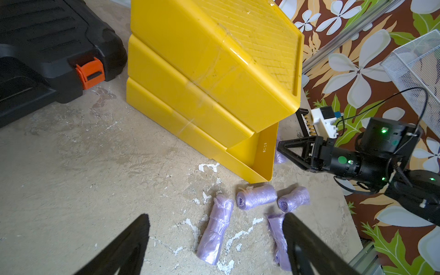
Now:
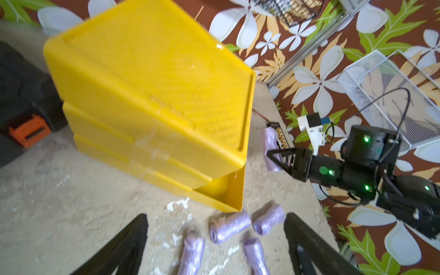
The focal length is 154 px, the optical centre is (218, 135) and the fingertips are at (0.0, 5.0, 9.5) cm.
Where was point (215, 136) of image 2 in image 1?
[272, 77]
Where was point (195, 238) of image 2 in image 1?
[226, 198]
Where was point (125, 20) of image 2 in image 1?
out of view
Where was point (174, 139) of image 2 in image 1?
[231, 76]
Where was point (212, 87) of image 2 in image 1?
[266, 36]
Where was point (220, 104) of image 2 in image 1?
[273, 53]
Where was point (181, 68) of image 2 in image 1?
[238, 11]
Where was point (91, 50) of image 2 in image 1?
out of view
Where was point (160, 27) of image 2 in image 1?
out of view
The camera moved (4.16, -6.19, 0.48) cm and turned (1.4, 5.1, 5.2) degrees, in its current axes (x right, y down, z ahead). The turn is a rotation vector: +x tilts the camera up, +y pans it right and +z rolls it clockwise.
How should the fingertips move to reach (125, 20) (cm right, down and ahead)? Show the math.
Match in image 1: out of view, so can't triangulate
Estimated depth ≈ 16.9 cm
Right of the camera ≈ -10.2 cm
Down from the camera ≈ -11.8 cm
Offset = (right, down, depth) - fingertips = (-10.2, -11.8, 16.9) - (0.0, 5.0, 9.5) = (-10.2, -16.8, 7.4) cm
Is that point where the fingertips would close? no
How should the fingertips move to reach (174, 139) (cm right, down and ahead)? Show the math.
Match in image 1: (231, 76)
Lens distortion: small, but non-square pixels can throw off triangulation
Estimated depth ≈ 16.8 cm
Right of the camera = (x - centre x) · depth / focal length = (174 - 218) · 16.8 / 154 = -4.8 cm
Down from the camera = (y - centre y) · depth / focal length = (139 - 135) · 16.8 / 154 = 0.4 cm
Offset = (right, down, depth) - fingertips = (-4.8, 0.4, 16.8) - (0.0, 5.0, 9.5) = (-4.8, -4.6, 7.3) cm
Is that point where the fingertips would close? no
